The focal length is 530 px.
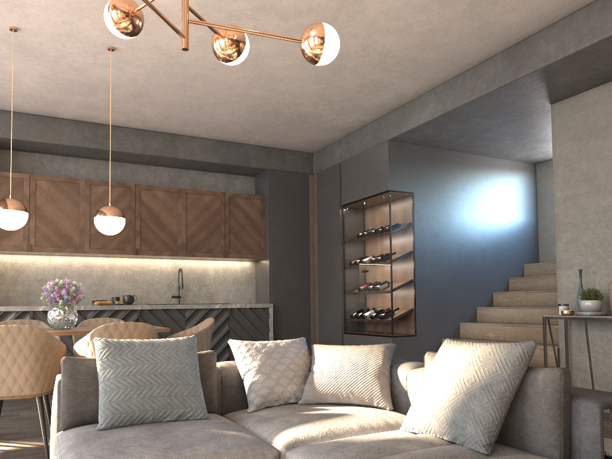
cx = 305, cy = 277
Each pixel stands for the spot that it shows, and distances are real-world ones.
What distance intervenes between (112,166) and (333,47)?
16.0ft

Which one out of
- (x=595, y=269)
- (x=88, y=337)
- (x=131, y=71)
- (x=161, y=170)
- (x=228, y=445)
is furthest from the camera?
(x=161, y=170)

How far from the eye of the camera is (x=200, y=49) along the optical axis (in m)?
4.38

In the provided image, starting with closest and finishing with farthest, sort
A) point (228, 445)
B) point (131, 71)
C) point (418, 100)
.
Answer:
point (228, 445)
point (131, 71)
point (418, 100)

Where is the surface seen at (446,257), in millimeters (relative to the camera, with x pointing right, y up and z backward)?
(1648, 234, -6182)

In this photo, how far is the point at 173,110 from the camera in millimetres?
5734

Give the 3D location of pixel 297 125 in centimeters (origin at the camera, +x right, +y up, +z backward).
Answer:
(-10, 180, -624)

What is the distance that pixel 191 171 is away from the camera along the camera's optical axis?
7.07 m

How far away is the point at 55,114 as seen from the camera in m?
5.80

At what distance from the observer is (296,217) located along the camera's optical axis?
284 inches

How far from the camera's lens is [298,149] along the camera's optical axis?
285 inches

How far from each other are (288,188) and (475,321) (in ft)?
9.75

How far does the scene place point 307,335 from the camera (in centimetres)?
719

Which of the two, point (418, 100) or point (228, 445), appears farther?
point (418, 100)

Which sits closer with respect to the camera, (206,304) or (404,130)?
(404,130)

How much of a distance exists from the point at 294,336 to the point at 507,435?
5.05 meters

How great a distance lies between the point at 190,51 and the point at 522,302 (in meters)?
4.44

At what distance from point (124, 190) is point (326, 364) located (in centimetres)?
431

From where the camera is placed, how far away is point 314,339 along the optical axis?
724 centimetres

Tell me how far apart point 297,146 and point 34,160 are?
10.6 ft

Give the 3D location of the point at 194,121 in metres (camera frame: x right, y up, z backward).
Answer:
(-1.28, 1.80, -6.08)

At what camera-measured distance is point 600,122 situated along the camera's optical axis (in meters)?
4.45

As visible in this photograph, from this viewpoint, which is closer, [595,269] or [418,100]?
[595,269]
